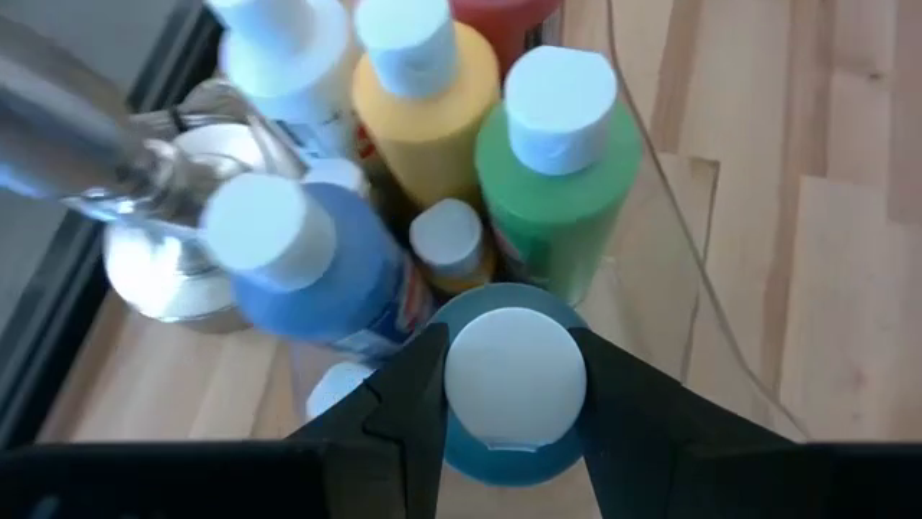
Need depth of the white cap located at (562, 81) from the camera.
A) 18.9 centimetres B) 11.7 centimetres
B)
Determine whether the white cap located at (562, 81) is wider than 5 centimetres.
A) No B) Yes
A)
